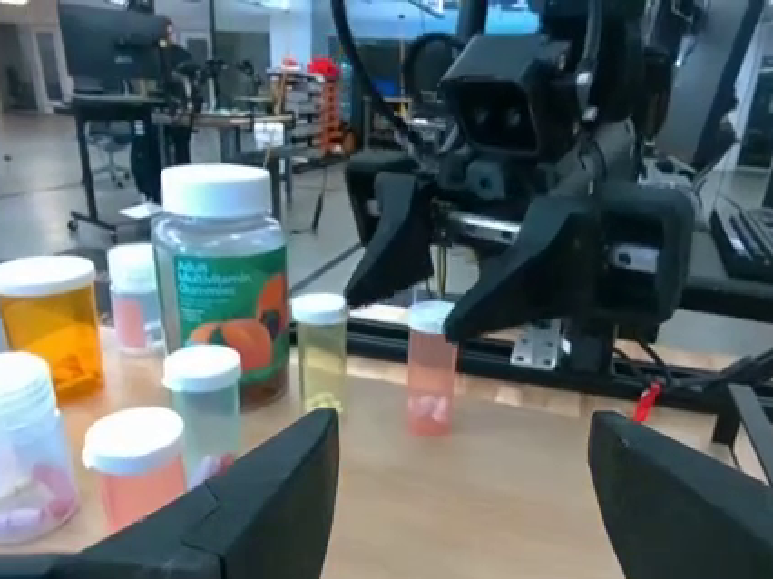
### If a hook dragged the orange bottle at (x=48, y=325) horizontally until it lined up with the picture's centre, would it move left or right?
right

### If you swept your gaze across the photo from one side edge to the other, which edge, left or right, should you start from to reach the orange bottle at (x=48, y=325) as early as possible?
left

